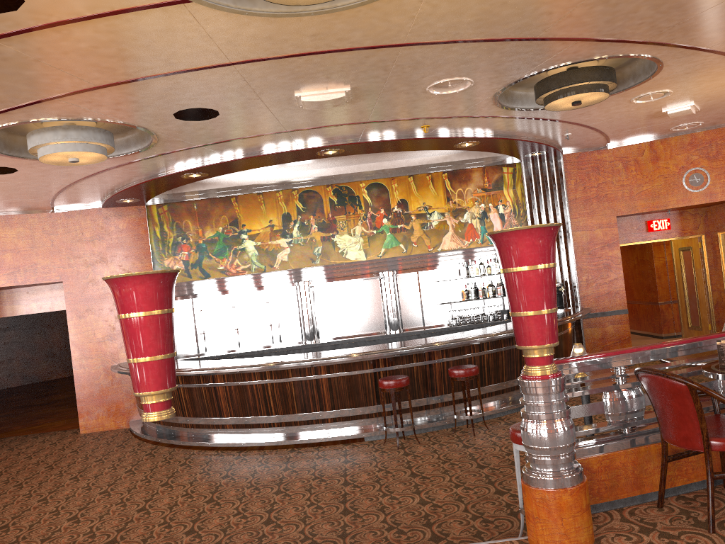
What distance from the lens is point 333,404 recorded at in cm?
752

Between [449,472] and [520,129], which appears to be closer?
[449,472]

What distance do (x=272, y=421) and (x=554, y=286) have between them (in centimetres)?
520

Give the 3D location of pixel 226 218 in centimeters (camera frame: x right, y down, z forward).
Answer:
(-226, -103, 1040)

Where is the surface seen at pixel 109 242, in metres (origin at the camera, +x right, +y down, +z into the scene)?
(-4.06, -0.61, 10.08)

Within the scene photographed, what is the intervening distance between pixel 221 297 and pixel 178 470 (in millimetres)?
3996

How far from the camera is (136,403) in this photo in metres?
10.1

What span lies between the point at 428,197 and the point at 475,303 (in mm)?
1969

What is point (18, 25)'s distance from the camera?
3.74 m

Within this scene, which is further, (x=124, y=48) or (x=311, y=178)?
(x=311, y=178)

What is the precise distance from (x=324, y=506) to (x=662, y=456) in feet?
9.39

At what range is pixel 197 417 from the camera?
8127 millimetres

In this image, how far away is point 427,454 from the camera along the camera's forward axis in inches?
257

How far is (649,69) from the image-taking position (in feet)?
21.0

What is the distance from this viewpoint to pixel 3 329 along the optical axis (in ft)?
64.0

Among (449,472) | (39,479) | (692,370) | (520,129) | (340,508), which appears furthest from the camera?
(520,129)

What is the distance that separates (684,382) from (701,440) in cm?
33

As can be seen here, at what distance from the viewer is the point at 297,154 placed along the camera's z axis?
25.6 ft

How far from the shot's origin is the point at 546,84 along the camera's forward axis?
6263mm

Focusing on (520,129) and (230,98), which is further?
(520,129)

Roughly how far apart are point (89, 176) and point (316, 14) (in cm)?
505

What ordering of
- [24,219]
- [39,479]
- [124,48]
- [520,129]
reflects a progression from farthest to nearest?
1. [24,219]
2. [520,129]
3. [39,479]
4. [124,48]

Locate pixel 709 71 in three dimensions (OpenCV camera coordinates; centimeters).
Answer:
(362, -217, 654)
